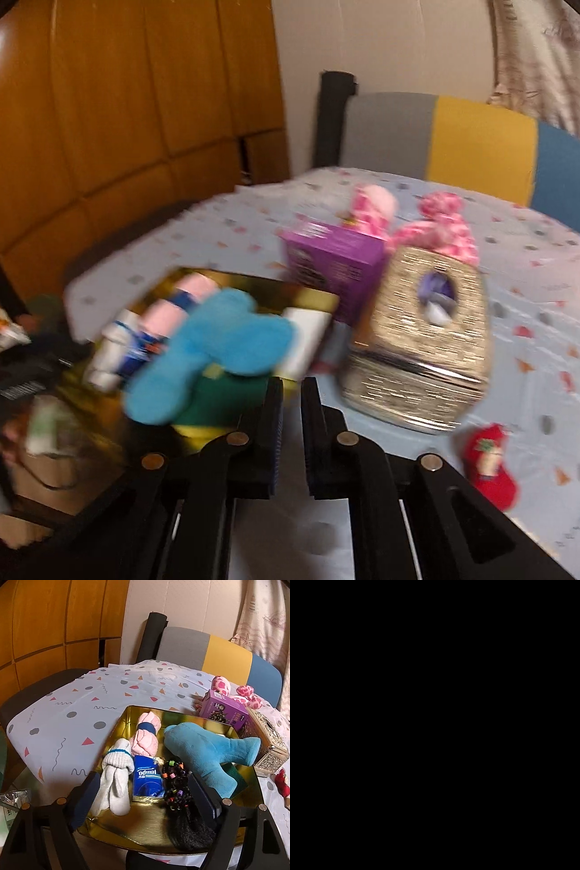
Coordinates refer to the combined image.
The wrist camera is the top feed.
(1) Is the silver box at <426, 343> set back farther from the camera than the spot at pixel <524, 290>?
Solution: No.
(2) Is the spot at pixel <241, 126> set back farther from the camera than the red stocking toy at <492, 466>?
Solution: Yes.
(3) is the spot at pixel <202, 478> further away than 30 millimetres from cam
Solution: Yes.
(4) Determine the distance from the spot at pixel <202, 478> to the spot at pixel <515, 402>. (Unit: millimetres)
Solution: 341
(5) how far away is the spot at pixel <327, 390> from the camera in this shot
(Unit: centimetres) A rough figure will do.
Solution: 27
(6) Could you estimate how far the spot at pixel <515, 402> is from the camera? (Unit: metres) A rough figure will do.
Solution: 0.22
